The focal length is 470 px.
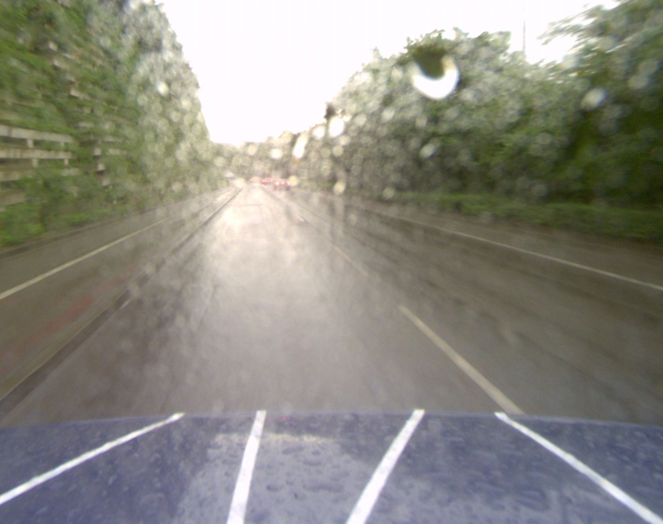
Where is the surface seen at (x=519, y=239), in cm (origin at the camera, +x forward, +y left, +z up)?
(1117, -405, 58)

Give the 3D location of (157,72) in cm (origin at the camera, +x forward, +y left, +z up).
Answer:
(4322, 1785, 1918)

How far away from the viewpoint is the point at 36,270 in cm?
729

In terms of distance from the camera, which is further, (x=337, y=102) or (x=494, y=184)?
(x=337, y=102)

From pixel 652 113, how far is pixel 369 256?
7.34 m

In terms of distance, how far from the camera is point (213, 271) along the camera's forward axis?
818cm

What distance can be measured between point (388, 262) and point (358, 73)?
20.1 meters

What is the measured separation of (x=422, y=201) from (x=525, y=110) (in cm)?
618

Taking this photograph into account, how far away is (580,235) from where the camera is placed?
10329mm

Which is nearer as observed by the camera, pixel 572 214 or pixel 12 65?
pixel 572 214

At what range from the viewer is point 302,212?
19.8 meters

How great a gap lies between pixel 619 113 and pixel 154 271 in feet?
39.1

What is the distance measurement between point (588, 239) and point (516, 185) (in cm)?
590

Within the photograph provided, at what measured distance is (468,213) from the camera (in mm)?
14556

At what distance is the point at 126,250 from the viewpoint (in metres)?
9.44

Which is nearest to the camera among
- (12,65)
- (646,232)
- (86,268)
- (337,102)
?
(86,268)

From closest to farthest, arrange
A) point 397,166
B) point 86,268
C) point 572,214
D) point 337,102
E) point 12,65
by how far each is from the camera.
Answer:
point 86,268 < point 572,214 < point 12,65 < point 397,166 < point 337,102

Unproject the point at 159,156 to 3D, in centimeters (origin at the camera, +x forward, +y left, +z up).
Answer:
(2597, 1030, 614)

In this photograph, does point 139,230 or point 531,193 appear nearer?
point 139,230

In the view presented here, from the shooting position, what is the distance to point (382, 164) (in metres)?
25.8

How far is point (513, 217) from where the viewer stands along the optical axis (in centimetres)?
1282

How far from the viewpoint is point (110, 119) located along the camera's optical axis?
19279mm

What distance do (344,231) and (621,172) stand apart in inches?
247
